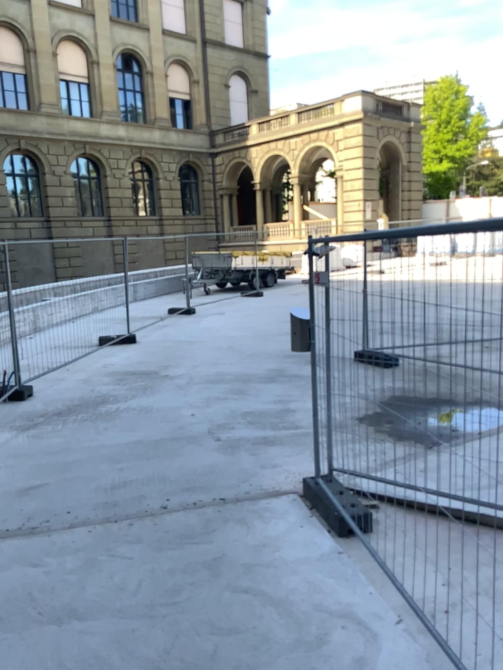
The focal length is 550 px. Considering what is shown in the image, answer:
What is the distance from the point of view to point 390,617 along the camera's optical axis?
2543 millimetres

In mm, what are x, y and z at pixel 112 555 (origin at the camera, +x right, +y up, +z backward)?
(-838, -1384, -3354)

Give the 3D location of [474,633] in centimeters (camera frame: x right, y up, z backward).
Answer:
(108, -148, -267)

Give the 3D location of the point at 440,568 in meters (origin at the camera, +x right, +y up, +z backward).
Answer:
(1.12, -1.41, -3.24)

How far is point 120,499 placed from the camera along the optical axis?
4242mm

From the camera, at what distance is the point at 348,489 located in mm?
4285

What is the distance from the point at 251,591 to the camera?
285 centimetres

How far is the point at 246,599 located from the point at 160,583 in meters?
0.52

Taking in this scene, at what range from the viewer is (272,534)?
11.6ft

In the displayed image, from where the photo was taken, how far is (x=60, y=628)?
2629 millimetres

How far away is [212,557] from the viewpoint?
10.7 ft

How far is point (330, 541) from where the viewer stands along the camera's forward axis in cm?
341

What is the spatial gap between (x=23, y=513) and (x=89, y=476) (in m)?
0.76

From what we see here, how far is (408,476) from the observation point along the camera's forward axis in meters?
4.39
